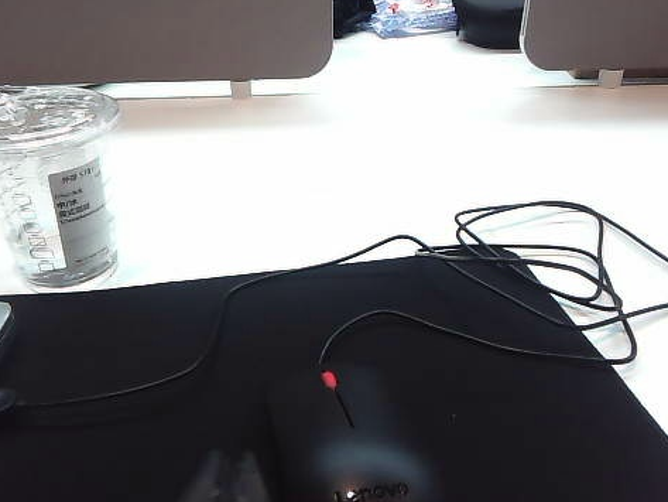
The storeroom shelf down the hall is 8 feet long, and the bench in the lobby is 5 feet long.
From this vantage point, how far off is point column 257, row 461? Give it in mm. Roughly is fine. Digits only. 275
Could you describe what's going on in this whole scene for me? A bright white desk has a large black mat on it, with a dark Lenovo mouse resting on the mat and black cables looping across to the right. A clear plastic cup with a printed label stands at the left, and grey partition panels run along the back.
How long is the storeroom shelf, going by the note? 8 feet long
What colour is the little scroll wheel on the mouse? The scroll wheel is red.
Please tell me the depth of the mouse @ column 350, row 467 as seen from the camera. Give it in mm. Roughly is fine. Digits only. 243
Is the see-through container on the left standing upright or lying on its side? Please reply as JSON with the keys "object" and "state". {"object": "see-through container", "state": "upright"}
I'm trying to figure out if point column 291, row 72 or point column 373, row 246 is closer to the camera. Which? point column 373, row 246
